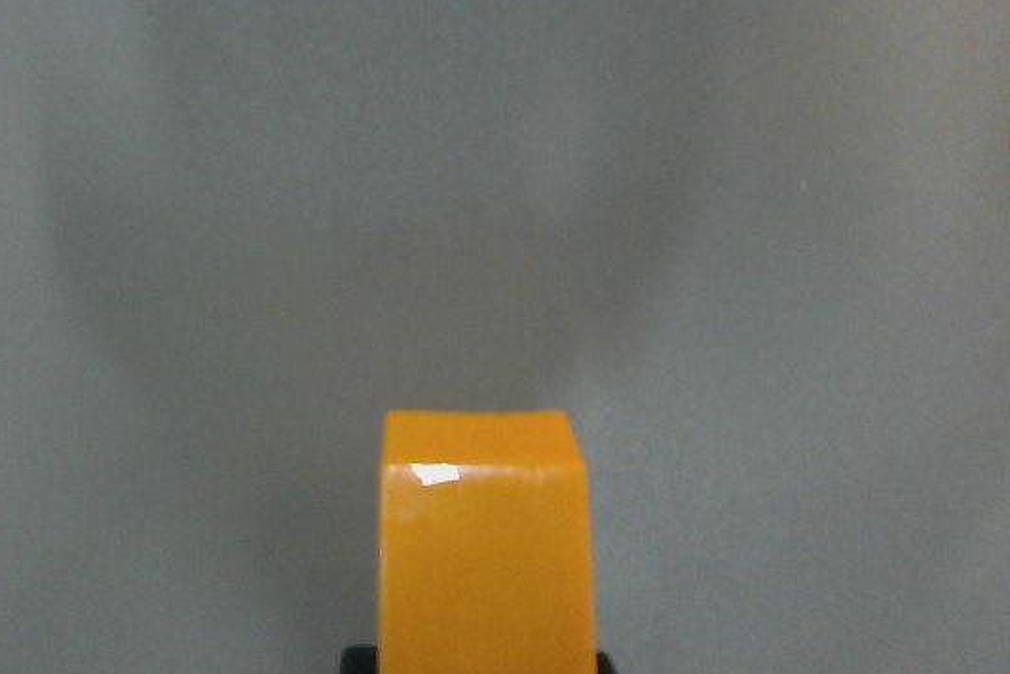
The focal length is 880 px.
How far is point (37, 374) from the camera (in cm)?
19.2
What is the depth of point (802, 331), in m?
0.190
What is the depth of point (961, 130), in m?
0.184
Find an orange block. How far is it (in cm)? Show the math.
Location: (485, 597)
Opposite edges: (380, 546), (589, 546)
Size in pixels = 589 - 380 = 209 px
Actual size ~ 3.2 cm
Depth = focal length * actual size / size in pixels = 880 * 3.2 / 209 = 13.5 cm
